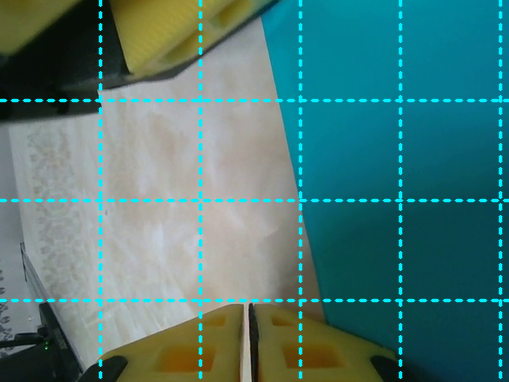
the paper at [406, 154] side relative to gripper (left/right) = right
